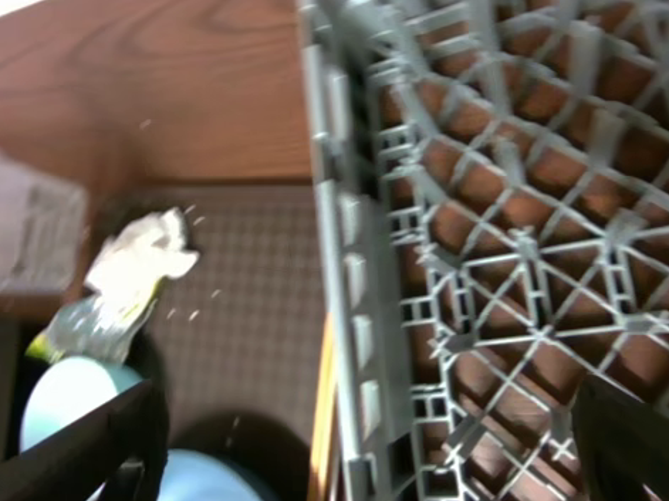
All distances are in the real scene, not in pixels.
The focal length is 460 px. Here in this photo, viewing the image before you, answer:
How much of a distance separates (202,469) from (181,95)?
355mm

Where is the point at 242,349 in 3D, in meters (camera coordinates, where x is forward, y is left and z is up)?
(0.402, 0.078, -0.085)

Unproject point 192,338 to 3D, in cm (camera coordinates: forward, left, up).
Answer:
(42.8, 12.7, -7.9)

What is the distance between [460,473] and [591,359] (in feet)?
0.371

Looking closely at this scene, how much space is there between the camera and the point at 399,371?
0.311 m

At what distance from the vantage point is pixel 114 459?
0.075 metres

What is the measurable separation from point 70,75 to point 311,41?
0.412 meters

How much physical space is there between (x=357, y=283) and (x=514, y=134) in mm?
157

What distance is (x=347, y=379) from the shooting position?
0.256 m

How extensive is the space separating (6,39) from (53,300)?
1.255 feet

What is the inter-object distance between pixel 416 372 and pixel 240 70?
0.330 m

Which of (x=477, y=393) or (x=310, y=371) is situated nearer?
(x=477, y=393)

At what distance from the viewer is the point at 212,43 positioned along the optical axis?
0.480 m

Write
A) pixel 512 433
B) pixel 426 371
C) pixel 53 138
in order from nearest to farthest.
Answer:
pixel 512 433 → pixel 426 371 → pixel 53 138

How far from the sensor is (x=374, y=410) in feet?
0.918

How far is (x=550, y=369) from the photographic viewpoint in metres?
0.291

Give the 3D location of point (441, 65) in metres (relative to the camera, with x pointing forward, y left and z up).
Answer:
(0.354, -0.084, 0.145)

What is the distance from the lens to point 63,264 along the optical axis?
49.8 centimetres

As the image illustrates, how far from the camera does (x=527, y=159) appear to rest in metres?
0.310

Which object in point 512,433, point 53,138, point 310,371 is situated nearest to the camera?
point 512,433

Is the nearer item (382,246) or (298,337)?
(382,246)

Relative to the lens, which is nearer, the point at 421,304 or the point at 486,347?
the point at 486,347

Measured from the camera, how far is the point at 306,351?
0.375 metres
